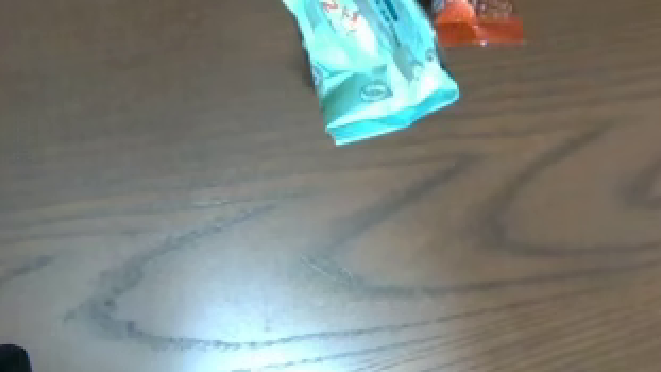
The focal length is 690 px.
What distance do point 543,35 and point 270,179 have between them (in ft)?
0.553

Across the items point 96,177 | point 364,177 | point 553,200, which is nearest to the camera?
point 96,177

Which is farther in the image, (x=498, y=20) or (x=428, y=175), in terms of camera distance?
(x=428, y=175)

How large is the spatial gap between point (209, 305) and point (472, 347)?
0.494ft

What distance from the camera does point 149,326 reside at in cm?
35.3

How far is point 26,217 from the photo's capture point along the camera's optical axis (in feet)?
1.084

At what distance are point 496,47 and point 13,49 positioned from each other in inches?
9.45

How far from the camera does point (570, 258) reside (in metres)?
0.400

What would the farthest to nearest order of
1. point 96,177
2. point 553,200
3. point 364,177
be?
point 553,200 > point 364,177 > point 96,177

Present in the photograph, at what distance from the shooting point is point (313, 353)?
14.74 inches

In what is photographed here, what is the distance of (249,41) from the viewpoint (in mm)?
339

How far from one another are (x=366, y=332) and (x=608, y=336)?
0.502 feet

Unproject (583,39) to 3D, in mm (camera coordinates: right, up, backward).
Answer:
(143, 83, -378)

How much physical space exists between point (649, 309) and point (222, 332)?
25.7 cm

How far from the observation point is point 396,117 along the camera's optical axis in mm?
324

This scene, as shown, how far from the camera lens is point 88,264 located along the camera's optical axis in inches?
13.40

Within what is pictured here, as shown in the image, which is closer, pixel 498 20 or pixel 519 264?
pixel 498 20

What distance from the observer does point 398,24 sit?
31.2cm

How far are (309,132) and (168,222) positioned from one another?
0.270 ft

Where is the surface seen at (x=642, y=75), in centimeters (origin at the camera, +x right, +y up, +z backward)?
(18.2, 6.4, -39.1)

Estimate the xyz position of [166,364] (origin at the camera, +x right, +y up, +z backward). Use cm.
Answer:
(-8.2, -8.9, -35.8)

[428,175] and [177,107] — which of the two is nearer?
[177,107]

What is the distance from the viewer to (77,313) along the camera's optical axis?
0.343 m
